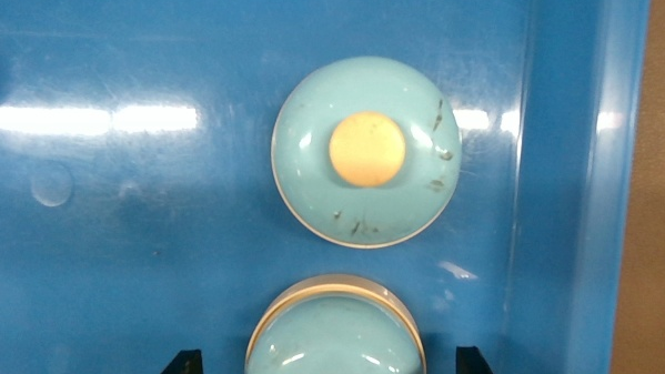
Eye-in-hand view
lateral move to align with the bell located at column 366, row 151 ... right: 13 mm
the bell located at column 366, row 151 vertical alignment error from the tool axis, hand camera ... up: 78 mm
